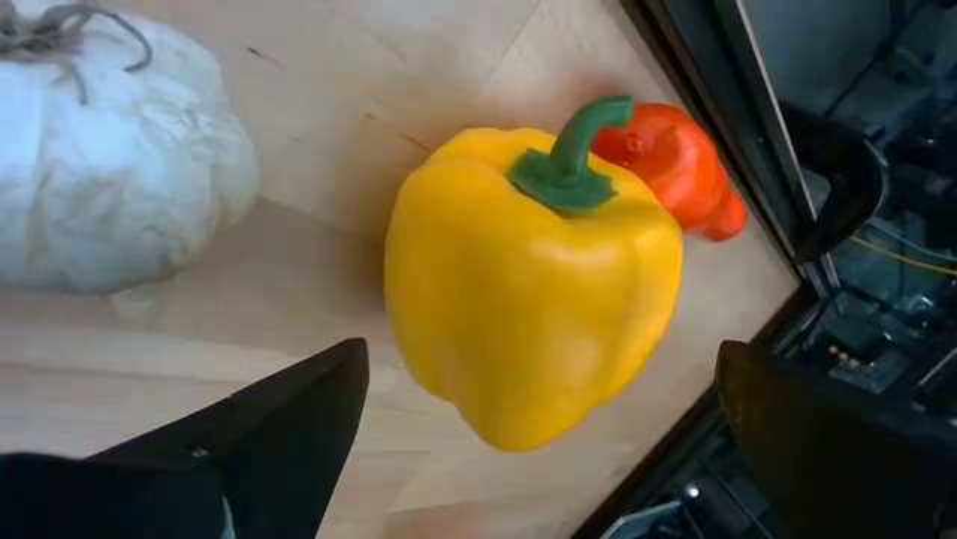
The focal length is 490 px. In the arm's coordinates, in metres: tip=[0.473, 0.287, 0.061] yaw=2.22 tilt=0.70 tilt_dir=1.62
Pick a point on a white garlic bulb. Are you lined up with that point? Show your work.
White garlic bulb: pixel (105, 150)
Spot straight below the gripper: (527, 358)
Offset right in the image ≈ -0.055 m
Offset up in the image ≈ 0.058 m
Image right, in the arm's axes = (cos(yaw), sin(yaw)) = (cos(2.22), sin(2.22)) = (-0.605, 0.797)
Image up, in the arm's axes = (-sin(yaw), cos(yaw)) = (-0.797, -0.605)
Move = offset right × image right + offset up × image up = -0.055 × (-0.605, 0.797) + 0.058 × (-0.797, -0.605) = (-0.013, -0.079) m
Goal = tip + move = (0.473, 0.287) + (-0.013, -0.079) = (0.460, 0.208) m
Length of the move = √((-0.013)² + (-0.079)²) = 0.080 m
Lined up (within 0.02 m)? 0.080 ≥ 0.02, so no
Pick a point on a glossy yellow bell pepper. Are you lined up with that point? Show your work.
Glossy yellow bell pepper: pixel (522, 285)
Spot straight below the gripper: (527, 358)
Offset right in the image ≈ 0.001 m
Offset up in the image ≈ 0.019 m
Image right, in the arm's axes = (cos(yaw), sin(yaw)) = (cos(2.22), sin(2.22)) = (-0.605, 0.797)
Image up, in the arm's axes = (-sin(yaw), cos(yaw)) = (-0.797, -0.605)
Move = offset right × image right + offset up × image up = 0.001 × (-0.605, 0.797) + 0.019 × (-0.797, -0.605) = (-0.016, -0.011) m
Goal = tip + move = (0.473, 0.287) + (-0.016, -0.011) = (0.457, 0.276) m
Length of the move = √((-0.016)² + (-0.011)²) = 0.019 m
Lined up (within 0.02 m)? 0.019 < 0.02, so yes
